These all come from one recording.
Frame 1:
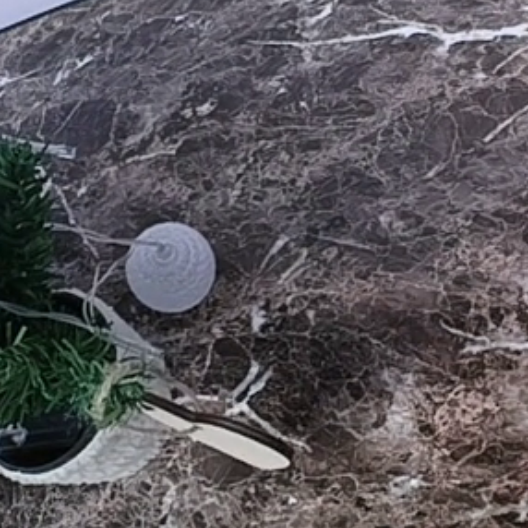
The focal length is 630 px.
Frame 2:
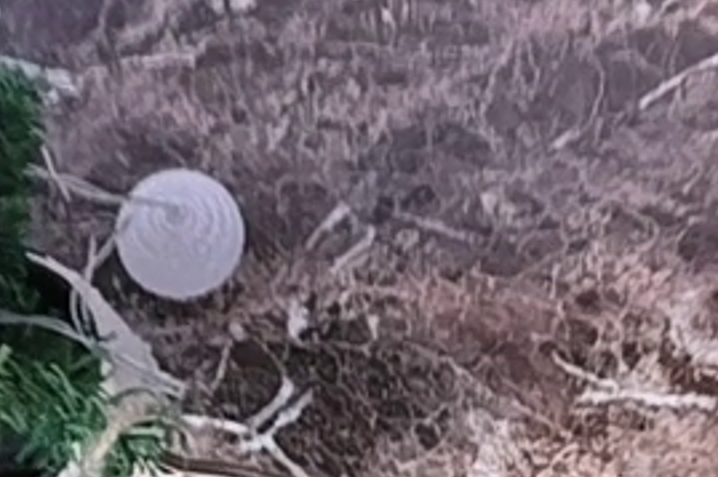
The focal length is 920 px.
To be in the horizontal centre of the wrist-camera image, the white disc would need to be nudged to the right.
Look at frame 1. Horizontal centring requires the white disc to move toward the right.
